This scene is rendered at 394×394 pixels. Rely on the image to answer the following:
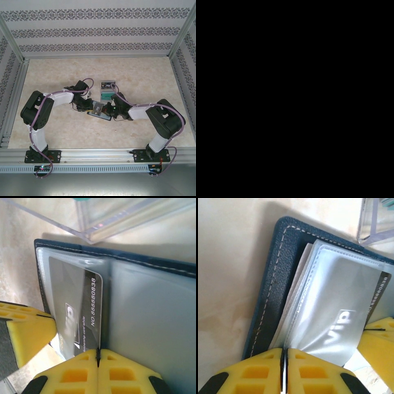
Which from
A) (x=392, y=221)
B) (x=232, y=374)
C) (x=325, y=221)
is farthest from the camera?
(x=392, y=221)

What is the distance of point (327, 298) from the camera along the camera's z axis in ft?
0.287

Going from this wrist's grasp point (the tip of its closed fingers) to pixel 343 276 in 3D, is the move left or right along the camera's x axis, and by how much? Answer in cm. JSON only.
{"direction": "right", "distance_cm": 3.2}

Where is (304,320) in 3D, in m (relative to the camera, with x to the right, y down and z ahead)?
(0.004, 0.013, 0.084)

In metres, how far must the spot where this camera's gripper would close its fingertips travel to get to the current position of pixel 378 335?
0.067

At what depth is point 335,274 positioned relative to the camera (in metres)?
0.083

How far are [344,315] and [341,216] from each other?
5.6 cm

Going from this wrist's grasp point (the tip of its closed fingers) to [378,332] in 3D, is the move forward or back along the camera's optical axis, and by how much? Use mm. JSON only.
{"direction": "forward", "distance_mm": 25}

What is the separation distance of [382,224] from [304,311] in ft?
0.248

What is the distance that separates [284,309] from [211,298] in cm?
3.2

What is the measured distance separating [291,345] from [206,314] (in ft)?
0.151

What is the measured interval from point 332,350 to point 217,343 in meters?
0.073

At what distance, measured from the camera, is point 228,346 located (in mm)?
75

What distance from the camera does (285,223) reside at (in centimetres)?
6.3

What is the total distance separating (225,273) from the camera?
62mm

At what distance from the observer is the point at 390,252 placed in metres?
0.124

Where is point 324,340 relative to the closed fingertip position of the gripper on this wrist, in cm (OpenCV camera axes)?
(2.4, -0.7, 0.8)

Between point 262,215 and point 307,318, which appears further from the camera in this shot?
point 307,318

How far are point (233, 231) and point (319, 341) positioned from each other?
0.247 ft

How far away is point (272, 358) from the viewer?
0.076m

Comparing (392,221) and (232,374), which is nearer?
(232,374)

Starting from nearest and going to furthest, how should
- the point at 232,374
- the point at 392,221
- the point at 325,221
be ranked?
the point at 232,374 → the point at 325,221 → the point at 392,221

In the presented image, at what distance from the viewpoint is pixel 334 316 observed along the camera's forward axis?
97 mm

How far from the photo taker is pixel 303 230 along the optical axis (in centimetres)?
6.8

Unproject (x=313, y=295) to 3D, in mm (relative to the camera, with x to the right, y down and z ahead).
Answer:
(8, 0, 80)

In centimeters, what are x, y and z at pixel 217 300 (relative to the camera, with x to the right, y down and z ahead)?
(-3.2, 0.2, 6.4)

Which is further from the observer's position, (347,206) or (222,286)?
(347,206)
